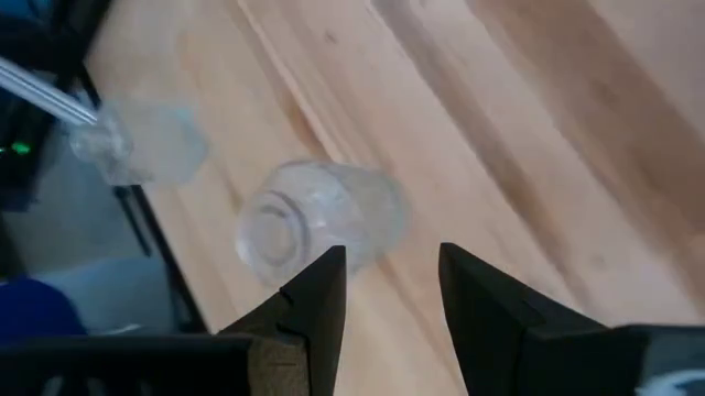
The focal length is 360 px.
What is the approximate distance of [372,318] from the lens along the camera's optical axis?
0.263 m

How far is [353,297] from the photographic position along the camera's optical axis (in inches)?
10.62

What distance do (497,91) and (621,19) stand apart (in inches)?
2.49

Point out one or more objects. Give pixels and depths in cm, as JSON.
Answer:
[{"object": "vase", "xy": [320, 220], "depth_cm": 16.8}]

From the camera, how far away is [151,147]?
0.295 meters

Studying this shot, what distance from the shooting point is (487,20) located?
0.201 metres

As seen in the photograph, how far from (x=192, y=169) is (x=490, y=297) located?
0.334 metres

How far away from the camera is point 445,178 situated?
22.4 centimetres

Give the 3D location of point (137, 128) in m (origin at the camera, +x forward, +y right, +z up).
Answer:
(0.287, -0.179, 0.057)

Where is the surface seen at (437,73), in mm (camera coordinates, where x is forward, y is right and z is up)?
(218, 48, 77)

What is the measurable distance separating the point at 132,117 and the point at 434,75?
0.242 m

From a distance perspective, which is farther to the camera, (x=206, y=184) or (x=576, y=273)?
(x=206, y=184)

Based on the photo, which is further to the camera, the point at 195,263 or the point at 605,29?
the point at 195,263

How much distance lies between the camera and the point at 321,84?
0.859ft

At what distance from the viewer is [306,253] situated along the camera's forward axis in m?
0.168

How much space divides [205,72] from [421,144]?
218 mm

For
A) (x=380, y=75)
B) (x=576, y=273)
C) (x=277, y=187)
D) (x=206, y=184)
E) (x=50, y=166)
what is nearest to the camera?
(x=277, y=187)

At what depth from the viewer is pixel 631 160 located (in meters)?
0.176
